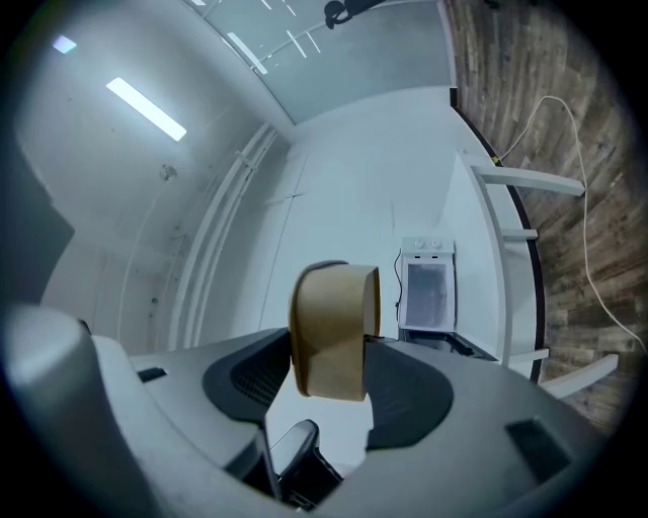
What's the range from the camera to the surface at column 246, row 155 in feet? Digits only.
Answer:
6.1
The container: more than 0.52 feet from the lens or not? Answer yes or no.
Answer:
No.
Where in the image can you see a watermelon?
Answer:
Not in the image.
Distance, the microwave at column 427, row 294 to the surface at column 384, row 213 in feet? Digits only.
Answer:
2.6
